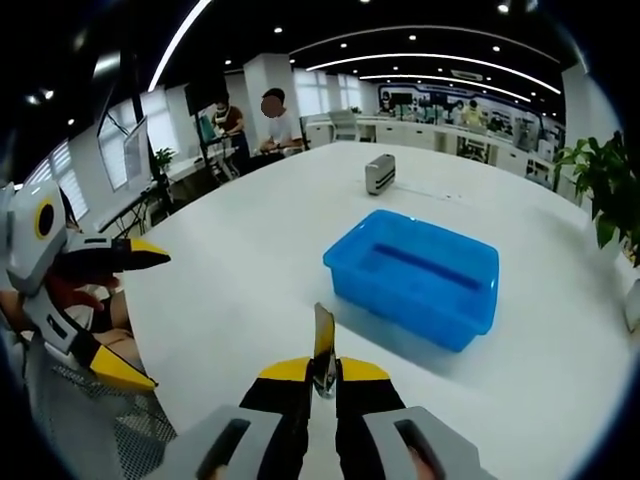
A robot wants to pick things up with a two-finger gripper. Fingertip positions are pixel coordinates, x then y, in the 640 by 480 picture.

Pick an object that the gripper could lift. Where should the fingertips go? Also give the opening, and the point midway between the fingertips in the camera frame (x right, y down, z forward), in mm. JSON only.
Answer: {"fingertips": [[462, 291], [505, 292]], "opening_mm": 61, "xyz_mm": [174, 41, 174]}

